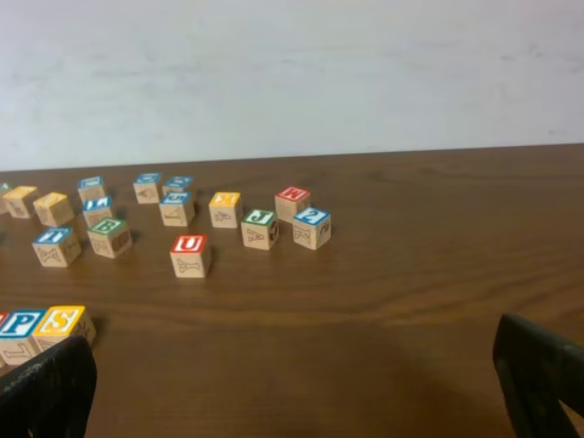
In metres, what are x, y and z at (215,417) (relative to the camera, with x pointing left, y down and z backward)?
(0.050, 0.131, -0.259)

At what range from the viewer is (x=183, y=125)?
23.57 inches

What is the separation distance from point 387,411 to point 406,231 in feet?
0.708

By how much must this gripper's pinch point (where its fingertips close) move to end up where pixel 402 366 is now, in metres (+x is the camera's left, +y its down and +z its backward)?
(-0.082, 0.072, -0.191)

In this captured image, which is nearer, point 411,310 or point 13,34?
point 411,310

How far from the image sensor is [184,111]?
587 mm

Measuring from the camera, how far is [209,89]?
0.569m

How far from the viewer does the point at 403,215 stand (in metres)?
0.459

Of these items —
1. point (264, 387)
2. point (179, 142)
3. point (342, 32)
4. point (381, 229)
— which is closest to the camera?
point (264, 387)

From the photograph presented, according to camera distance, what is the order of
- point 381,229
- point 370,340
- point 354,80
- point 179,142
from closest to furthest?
point 370,340, point 381,229, point 354,80, point 179,142

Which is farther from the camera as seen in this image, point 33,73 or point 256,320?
point 33,73

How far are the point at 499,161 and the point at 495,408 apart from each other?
410 mm

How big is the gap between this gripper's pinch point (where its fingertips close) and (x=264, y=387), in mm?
200

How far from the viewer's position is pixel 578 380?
0.069 metres

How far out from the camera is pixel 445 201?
0.484 m

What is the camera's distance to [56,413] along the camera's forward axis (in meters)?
0.080

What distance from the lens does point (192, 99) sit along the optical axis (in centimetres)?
57.7

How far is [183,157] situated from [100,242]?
0.251 m

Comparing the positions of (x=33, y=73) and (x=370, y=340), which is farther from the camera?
(x=33, y=73)

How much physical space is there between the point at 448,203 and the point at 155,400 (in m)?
0.379

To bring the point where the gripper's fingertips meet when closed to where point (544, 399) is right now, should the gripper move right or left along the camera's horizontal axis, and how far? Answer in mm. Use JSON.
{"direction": "right", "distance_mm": 55}

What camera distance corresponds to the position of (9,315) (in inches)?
12.06

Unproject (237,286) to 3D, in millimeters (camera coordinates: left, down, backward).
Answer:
(51, 63, -368)

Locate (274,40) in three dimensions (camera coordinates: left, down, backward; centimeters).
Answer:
(2.4, -24.2, -53.4)

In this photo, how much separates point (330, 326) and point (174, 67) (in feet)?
1.406

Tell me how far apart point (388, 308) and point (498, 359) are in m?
0.247

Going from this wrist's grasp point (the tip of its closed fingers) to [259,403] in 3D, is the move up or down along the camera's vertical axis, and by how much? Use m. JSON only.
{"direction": "down", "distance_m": 0.090}
